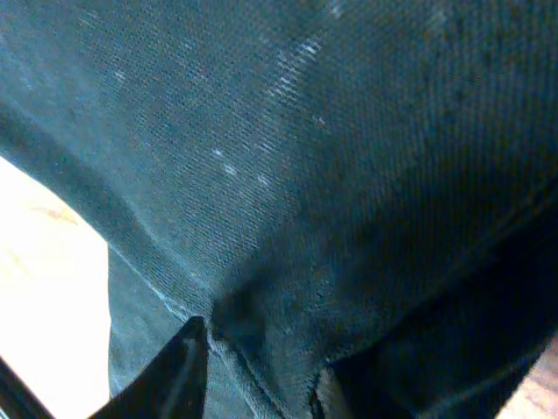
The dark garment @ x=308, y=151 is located 0.050 metres from the end effector's fingertips.
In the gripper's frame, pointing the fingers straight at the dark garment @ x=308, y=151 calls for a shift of 0.012 metres right and 0.047 metres up.
